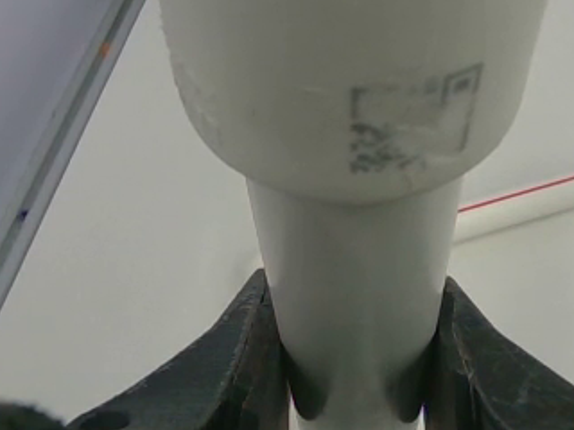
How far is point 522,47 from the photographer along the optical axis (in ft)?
0.222

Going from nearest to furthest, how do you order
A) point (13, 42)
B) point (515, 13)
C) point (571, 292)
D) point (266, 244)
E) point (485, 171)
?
point (515, 13), point (266, 244), point (571, 292), point (485, 171), point (13, 42)

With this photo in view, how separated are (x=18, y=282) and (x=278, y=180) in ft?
1.430

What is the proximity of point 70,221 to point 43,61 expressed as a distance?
0.156 meters

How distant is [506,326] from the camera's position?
16.47 inches

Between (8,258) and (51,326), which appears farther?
(8,258)

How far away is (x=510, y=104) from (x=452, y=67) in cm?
1.2

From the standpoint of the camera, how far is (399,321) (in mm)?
105

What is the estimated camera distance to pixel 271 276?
0.347 feet

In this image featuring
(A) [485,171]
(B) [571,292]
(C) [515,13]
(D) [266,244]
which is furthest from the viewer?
(A) [485,171]

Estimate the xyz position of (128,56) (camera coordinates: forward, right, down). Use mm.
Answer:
(592, -128, -130)

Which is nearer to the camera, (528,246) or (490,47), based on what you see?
(490,47)

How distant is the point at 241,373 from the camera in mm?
92

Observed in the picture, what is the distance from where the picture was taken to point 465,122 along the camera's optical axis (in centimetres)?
7.0

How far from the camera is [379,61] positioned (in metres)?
0.063

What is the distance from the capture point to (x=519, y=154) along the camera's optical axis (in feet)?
1.615

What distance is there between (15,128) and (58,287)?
0.152 meters

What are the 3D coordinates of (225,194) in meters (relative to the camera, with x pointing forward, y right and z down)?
(0.499, -0.042, -0.014)

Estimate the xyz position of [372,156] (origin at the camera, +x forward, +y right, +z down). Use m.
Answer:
(0.071, 0.009, -0.006)

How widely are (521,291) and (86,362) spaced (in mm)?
268

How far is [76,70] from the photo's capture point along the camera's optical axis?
61.5 cm

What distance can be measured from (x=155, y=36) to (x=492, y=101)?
0.566m

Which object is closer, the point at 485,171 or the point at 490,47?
the point at 490,47
